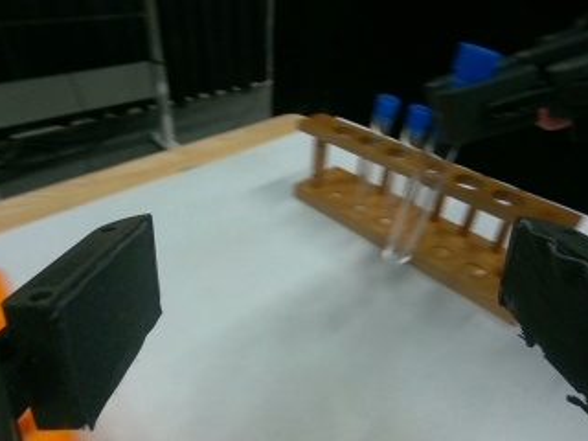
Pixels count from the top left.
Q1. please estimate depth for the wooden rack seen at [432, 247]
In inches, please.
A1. 13.6 inches or so.

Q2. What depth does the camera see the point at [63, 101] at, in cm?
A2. The point at [63, 101] sits about 155.2 centimeters away.

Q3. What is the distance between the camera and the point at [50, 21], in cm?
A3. Maybe 166.9 centimeters.

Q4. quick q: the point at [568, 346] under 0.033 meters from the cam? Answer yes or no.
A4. No

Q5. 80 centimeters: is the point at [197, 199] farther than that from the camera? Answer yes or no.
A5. No

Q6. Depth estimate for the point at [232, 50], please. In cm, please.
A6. It's about 243.2 centimeters away.

